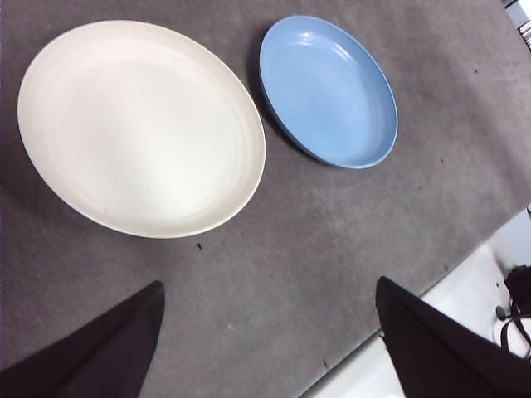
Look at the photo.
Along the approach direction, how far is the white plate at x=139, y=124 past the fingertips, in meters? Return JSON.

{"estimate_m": 0.232}

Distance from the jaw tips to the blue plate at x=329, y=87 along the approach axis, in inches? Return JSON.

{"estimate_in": 15.4}

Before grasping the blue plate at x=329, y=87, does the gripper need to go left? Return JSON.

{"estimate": false}

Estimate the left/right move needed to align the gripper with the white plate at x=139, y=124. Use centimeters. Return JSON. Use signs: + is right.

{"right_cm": -11.8}

